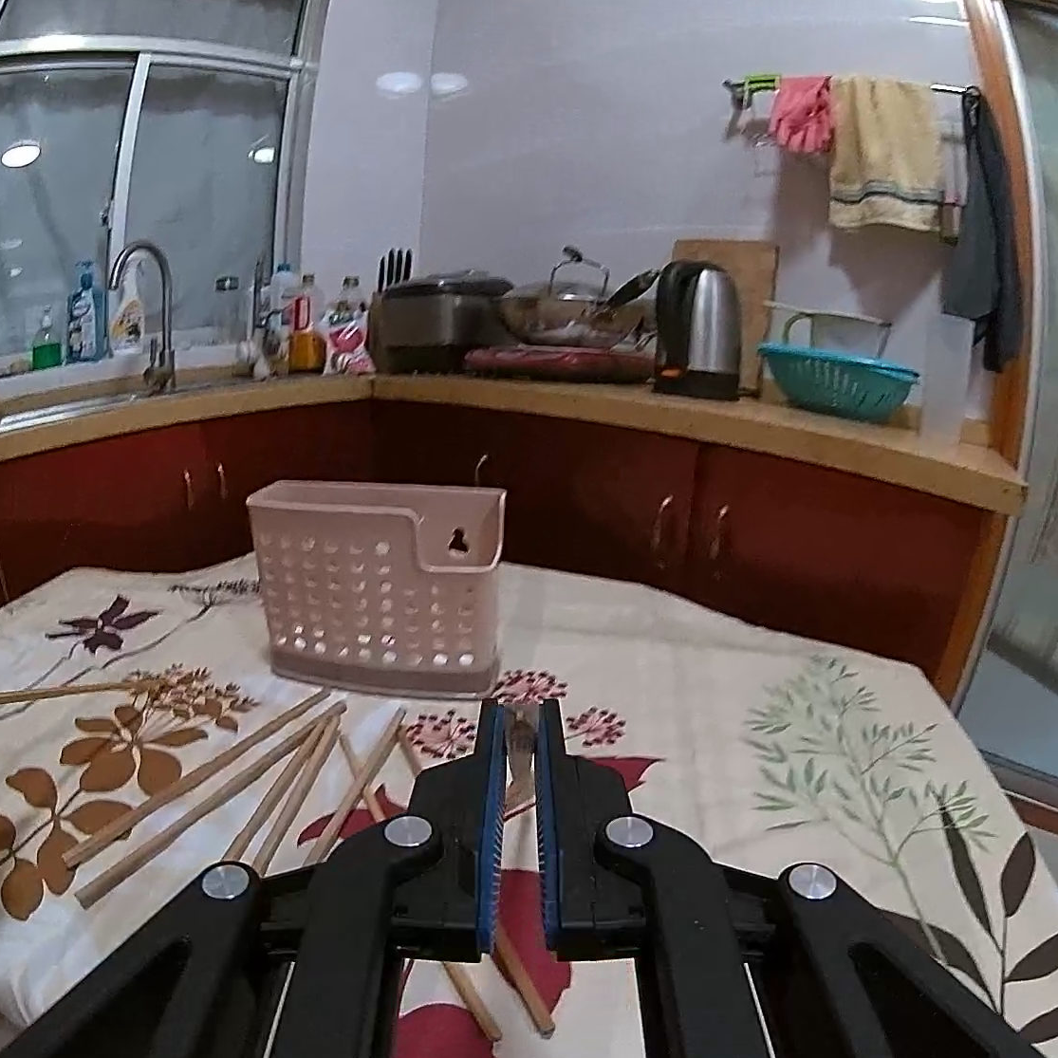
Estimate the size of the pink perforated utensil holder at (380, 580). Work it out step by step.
Real span ≈ 15.7 cm
Edges: (369, 690), (376, 484)
Span in the image = √((376 - 369)² + (690 - 484)²) = 206 px
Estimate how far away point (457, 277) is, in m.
1.193
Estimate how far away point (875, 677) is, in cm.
46.2
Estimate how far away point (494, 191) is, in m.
1.469
